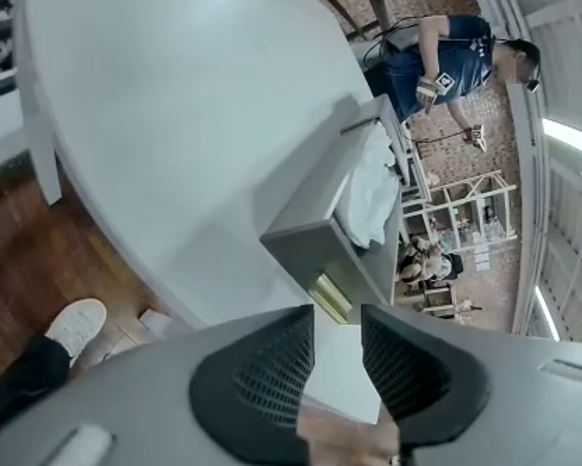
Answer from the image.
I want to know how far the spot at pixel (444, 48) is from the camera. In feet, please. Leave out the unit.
1.7
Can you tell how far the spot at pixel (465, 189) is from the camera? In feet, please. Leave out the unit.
7.5
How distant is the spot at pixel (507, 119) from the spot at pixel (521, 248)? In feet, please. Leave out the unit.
7.3
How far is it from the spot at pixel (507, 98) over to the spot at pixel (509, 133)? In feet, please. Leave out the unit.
1.6
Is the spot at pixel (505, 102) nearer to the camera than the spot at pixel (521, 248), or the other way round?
spot at pixel (505, 102)
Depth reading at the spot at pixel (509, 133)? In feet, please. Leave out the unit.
5.3
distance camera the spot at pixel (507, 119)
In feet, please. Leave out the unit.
5.0
